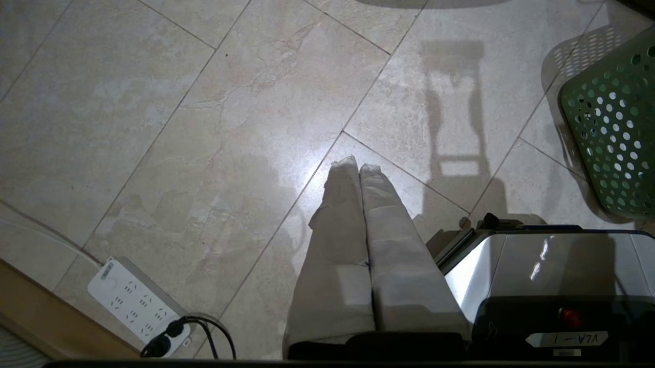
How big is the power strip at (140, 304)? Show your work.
Real size ≈ 18.3 cm
Edges: (101, 269), (166, 327)
Apparent size = sqrt((166 - 101)^2 + (327 - 269)^2) = 87 px
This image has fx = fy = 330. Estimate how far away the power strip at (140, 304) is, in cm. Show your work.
Depth = focal length * real size / apparent size = 330 * 18.3 / 87 = 69.4 cm
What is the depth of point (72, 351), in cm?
66.2
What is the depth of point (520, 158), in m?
0.725
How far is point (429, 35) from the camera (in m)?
0.741
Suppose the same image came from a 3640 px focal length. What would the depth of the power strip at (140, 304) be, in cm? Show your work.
Depth = focal length * real size / apparent size = 3640 * 18.3 / 87 = 765.7 cm
